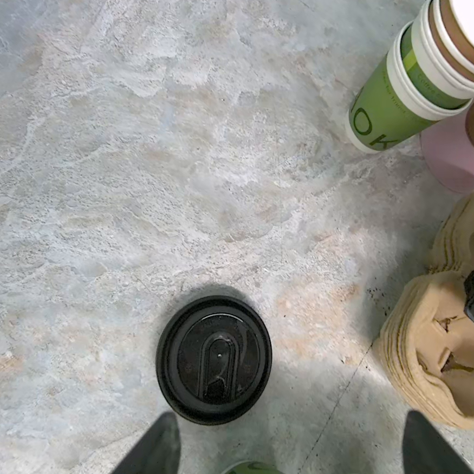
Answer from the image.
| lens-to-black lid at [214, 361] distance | 27 cm |
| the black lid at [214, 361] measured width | 9 cm |
